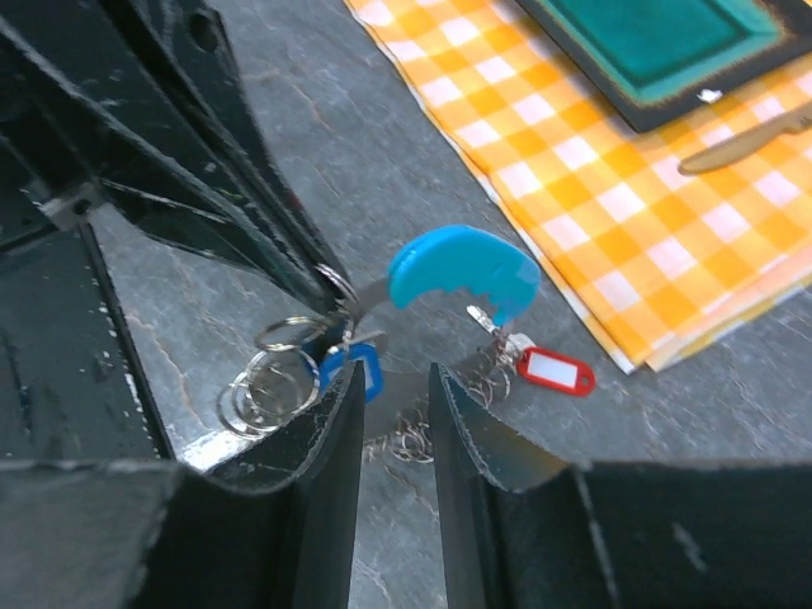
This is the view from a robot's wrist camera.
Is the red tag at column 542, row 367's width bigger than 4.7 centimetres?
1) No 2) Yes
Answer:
1) No
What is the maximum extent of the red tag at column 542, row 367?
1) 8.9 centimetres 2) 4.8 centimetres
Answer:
2) 4.8 centimetres
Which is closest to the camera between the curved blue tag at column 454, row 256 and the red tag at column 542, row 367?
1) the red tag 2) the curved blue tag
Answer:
2) the curved blue tag
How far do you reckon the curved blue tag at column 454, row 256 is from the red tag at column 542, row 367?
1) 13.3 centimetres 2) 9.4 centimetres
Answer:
1) 13.3 centimetres
